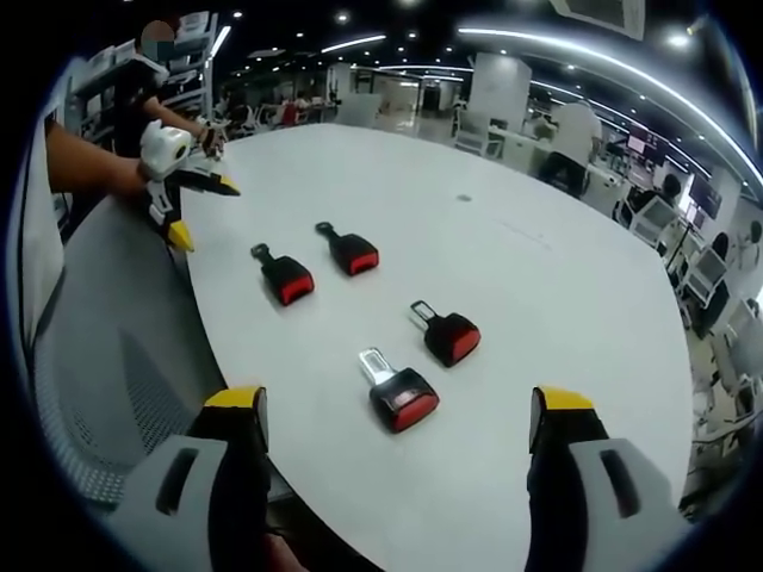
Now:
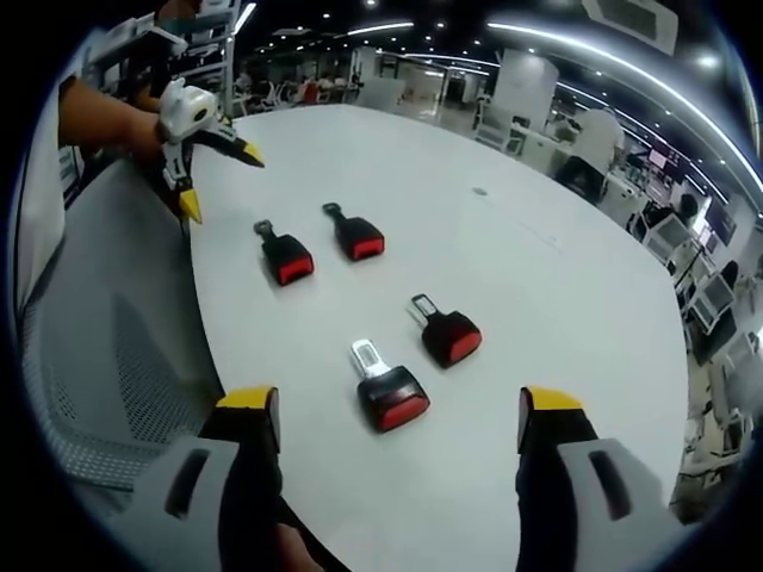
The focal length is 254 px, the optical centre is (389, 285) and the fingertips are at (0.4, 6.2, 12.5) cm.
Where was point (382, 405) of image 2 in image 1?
[395, 406]
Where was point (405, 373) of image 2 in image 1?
[413, 374]
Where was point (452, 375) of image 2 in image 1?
[457, 373]
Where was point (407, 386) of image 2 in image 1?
[416, 386]
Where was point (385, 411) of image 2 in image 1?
[398, 412]
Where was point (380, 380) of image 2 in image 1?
[390, 383]
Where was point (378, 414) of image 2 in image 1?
[391, 415]
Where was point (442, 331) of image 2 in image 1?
[443, 333]
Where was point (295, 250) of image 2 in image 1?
[294, 270]
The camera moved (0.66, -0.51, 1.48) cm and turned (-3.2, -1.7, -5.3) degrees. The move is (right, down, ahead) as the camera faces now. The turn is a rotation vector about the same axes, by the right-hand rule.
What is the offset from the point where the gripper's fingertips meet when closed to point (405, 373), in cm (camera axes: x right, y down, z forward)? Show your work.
Same point in image 1: (413, 374)
Lens distortion: small
With the camera's turn undone = (413, 374) rotated by (3.2, 1.7, 5.3) degrees = (413, 361)
Parallax in y = 361 − 373 = -12 px
Pixels from centre = 361 − 285 = 76 px
Depth = (focal length × move down − pixels from centre × move ahead) ÷ parallax = (254 × (-0.51) − 76 × 1.48) ÷ (-12) = (-129.54 − 112.48) ÷ (-12) = -242.02 ÷ (-12) = 20.2 cm
Right of the camera ≈ 1.3 cm
Down from the camera ≈ 7.4 cm
From the fingertips = (right, down, depth) − fingertips = (1.3, 7.4, 20.2) − (0.4, 6.2, 12.5) = (0.9, 1.2, 7.7) cm
Between the fingers? no
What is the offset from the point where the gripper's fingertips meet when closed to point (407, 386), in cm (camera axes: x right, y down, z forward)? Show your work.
Same point in image 1: (416, 386)
Lens distortion: too large to triangulate
Depth ≈ 20.1 cm
Right of the camera ≈ 1.5 cm
Down from the camera ≈ 8.5 cm
From the fingertips = (right, down, depth) − fingertips = (1.5, 8.5, 20.1) − (0.4, 6.2, 12.5) = (1.1, 2.3, 7.6) cm
Between the fingers? no
